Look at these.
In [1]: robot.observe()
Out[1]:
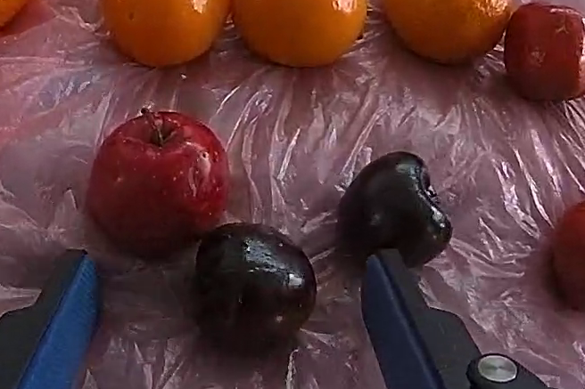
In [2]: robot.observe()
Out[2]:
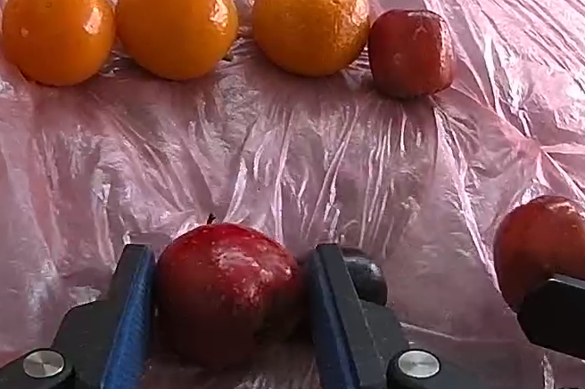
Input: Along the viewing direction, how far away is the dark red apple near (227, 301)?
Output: Roughly 0.106 m.
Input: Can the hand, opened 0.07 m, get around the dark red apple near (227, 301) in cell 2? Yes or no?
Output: Yes.
